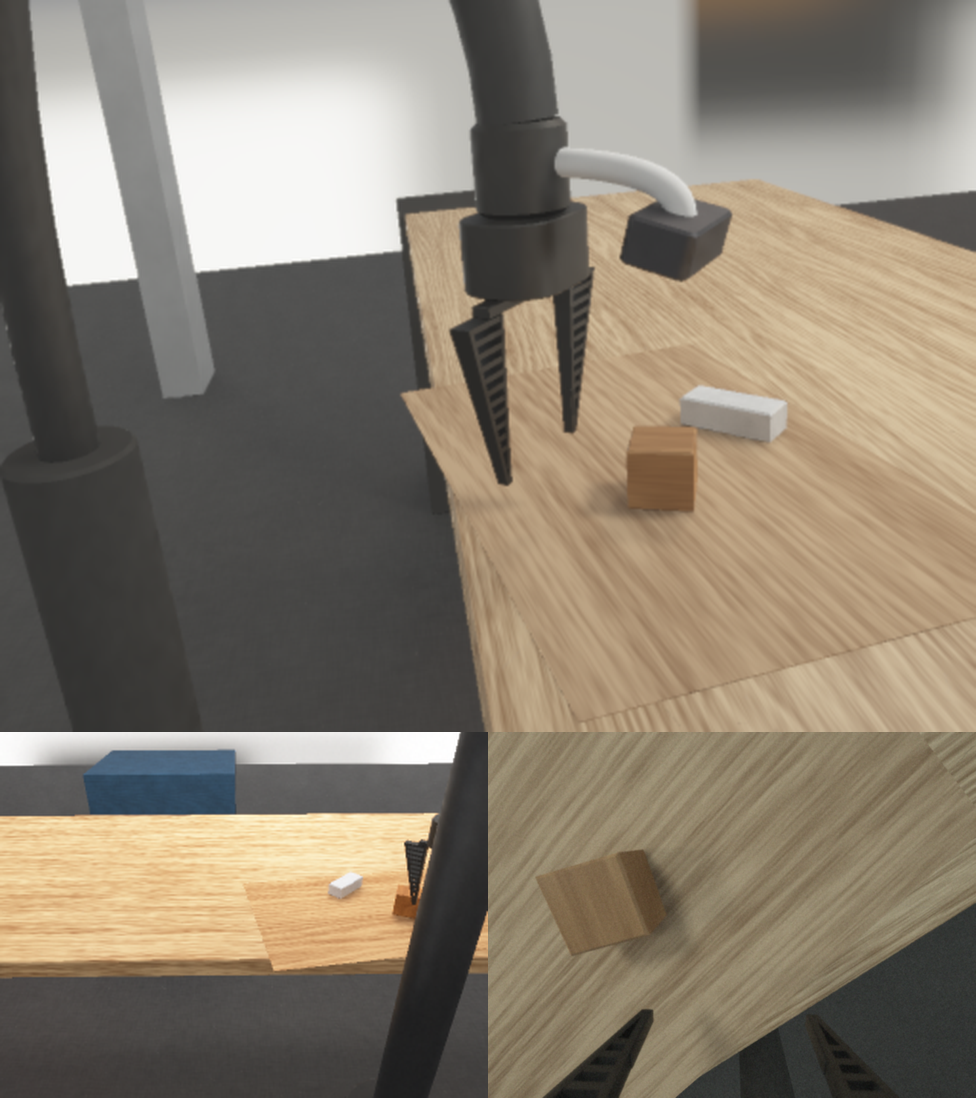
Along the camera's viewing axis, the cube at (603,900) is five inches out.
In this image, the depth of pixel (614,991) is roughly seven inches.
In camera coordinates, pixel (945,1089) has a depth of forty-six inches.
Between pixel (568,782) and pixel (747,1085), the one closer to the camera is pixel (568,782).
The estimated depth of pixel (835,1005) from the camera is forty-two inches.
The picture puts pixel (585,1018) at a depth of seven inches.
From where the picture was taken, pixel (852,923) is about six inches away.
